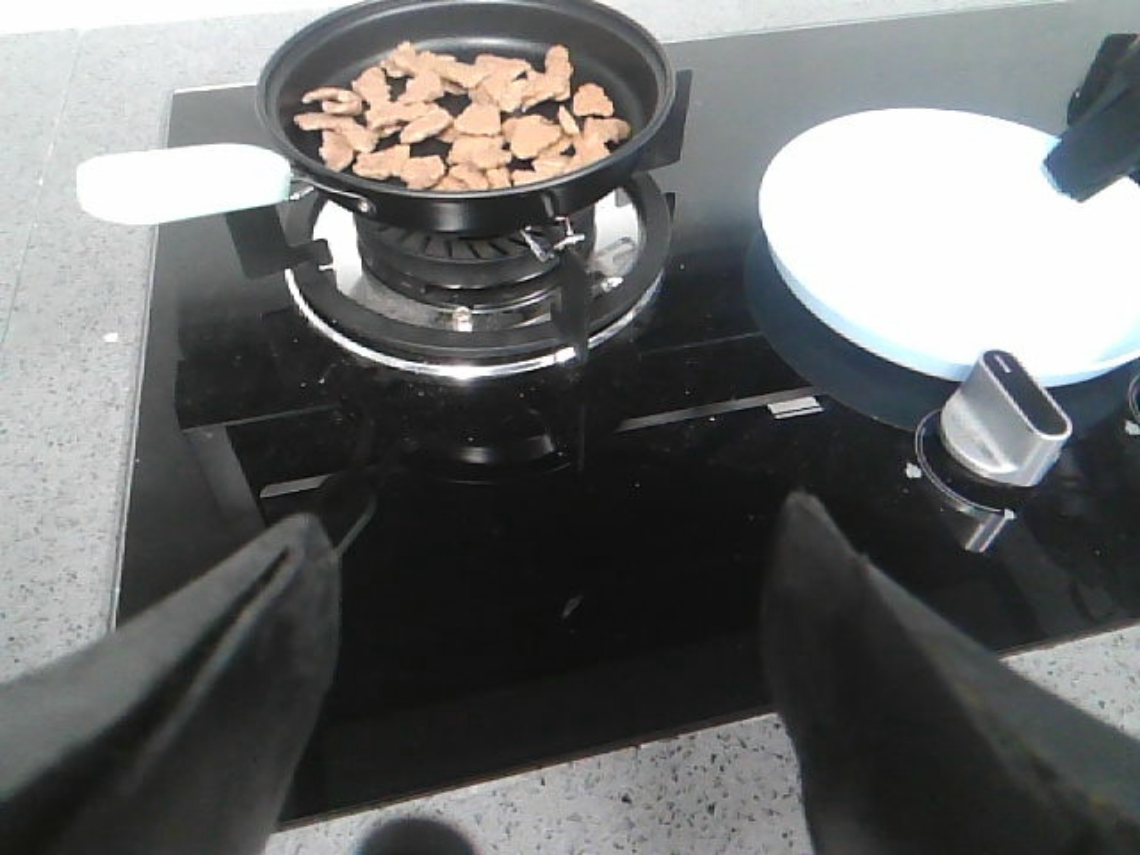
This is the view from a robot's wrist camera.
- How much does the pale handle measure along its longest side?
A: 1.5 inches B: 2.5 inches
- B
